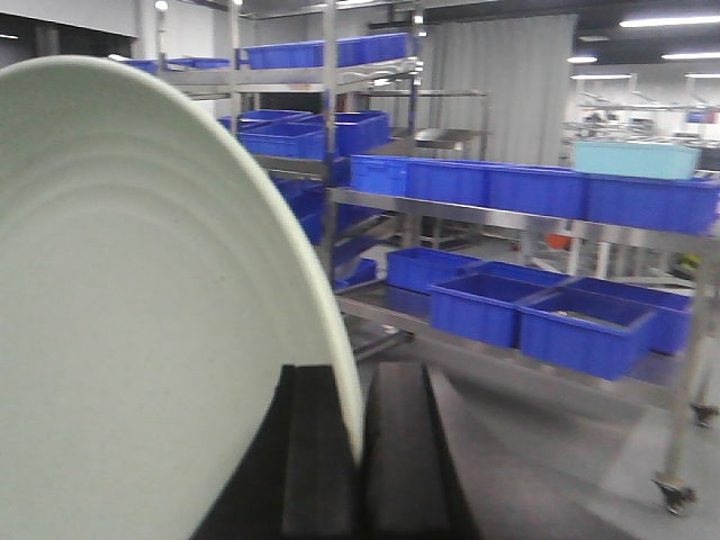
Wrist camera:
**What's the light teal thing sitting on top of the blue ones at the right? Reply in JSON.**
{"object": "plastic bin"}

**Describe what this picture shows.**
A large pale, rounded object fills the left side up close, with metal shelving full of blue plastic bins behind it in an indoor space.

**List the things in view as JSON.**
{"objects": ["pale rounded object", "dark gripper fingers", "blue plastic bins", "light teal bin", "metal shelving", "caster wheels", "grey curtain", "ceiling lights", "floor"]}

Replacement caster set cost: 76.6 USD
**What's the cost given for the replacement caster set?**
The replacement caster set costs 76.6 USD.

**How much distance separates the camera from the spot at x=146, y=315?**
16.3 cm

